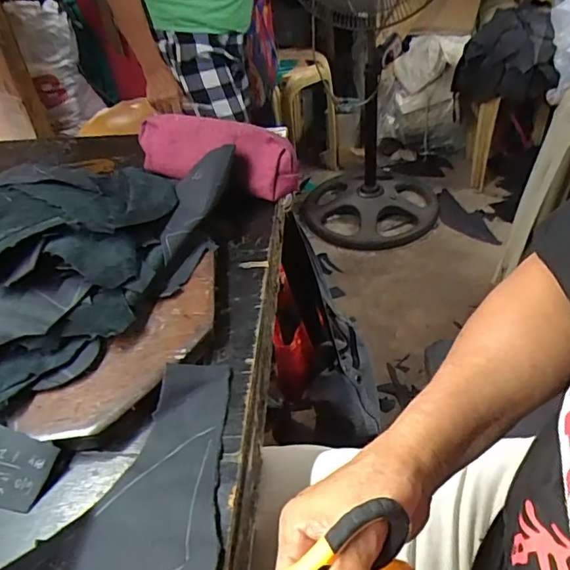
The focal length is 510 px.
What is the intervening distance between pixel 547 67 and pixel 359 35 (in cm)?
80.6

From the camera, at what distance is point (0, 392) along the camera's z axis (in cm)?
39.1

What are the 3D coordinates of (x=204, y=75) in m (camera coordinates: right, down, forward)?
(-0.192, -0.500, 1.209)

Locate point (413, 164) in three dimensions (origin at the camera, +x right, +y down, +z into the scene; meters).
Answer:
(0.509, -0.478, 2.011)

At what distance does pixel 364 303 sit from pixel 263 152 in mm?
956

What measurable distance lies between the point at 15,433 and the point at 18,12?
1918mm

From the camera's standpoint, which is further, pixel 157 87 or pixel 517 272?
pixel 157 87

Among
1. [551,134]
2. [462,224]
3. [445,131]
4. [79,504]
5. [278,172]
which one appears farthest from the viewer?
[445,131]

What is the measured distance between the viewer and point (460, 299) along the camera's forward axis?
1.488 metres

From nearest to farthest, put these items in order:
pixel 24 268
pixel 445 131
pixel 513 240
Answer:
pixel 24 268, pixel 513 240, pixel 445 131

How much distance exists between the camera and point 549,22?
1.424 metres

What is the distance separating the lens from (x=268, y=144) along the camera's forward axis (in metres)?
0.604

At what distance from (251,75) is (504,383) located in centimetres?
135.1

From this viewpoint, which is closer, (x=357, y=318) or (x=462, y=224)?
(x=357, y=318)

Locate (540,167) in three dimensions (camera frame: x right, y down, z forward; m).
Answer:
(0.618, -0.283, 1.225)

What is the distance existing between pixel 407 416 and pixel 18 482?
0.276 metres

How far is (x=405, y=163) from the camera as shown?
6.647ft

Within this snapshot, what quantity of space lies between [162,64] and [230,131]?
73.4 cm

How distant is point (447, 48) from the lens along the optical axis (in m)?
1.738

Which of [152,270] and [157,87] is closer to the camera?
[152,270]

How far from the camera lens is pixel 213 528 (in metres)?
0.329

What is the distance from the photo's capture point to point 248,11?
3.963ft

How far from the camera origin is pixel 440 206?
1802 mm
